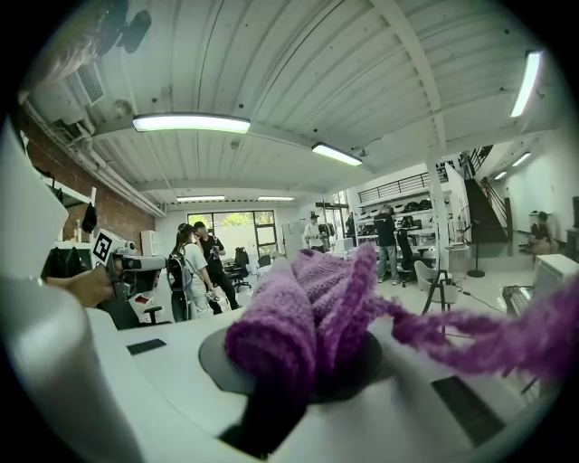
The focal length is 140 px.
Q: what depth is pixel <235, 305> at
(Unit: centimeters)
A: 243.8 centimeters
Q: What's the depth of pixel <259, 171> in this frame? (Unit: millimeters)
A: 3358 millimeters
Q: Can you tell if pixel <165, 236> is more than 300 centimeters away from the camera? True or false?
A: True
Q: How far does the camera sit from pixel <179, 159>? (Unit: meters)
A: 2.093 meters
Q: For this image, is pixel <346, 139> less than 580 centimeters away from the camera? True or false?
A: True
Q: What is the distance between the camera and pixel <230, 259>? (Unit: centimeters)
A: 529.5 centimeters
